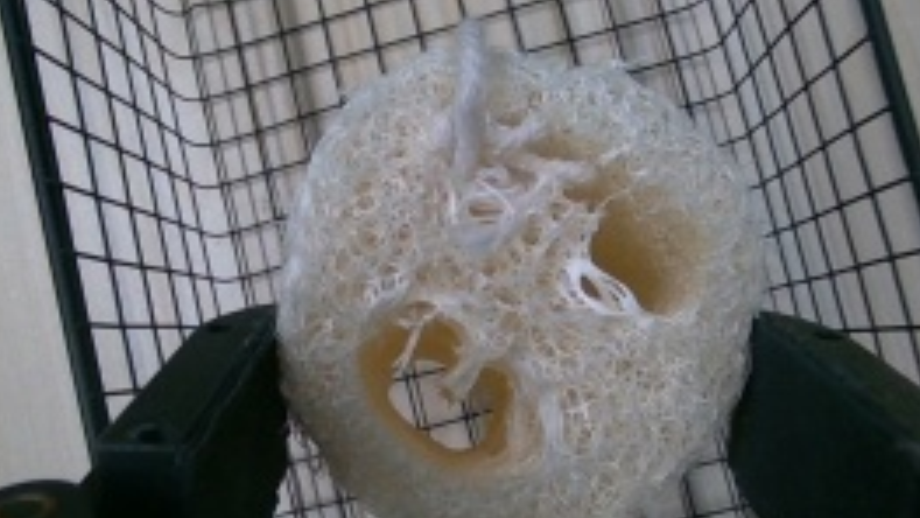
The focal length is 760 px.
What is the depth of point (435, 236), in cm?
8.5
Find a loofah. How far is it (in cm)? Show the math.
Pixel: (526, 239)
Edge pixels: (290, 232), (744, 373)
Span in pixels = √((744 - 290)² + (373 - 232)²) = 475 px
Physical span ≈ 5.6 cm
Depth = focal length × physical span / span in pixels = 760 × 5.6 / 475 = 9.0 cm
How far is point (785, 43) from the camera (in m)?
0.201
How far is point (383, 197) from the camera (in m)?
0.084
